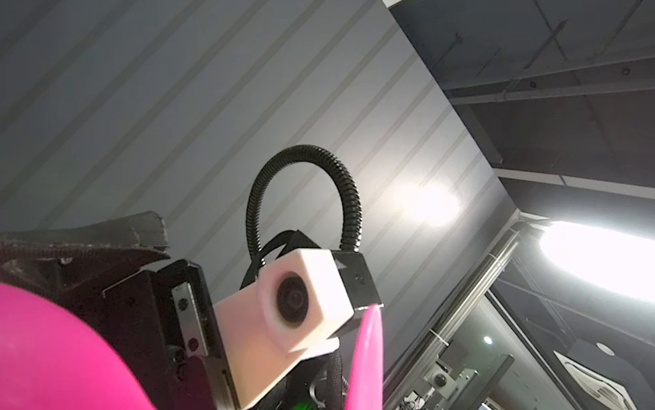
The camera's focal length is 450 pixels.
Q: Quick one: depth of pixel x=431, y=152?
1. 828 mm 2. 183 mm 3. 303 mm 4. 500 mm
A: 1
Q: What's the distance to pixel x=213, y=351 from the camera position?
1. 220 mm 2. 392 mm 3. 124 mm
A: 1
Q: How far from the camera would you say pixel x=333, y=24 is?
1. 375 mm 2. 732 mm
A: 2
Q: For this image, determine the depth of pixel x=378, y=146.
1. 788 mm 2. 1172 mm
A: 1
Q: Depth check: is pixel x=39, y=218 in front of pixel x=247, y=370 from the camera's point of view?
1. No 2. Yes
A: 1
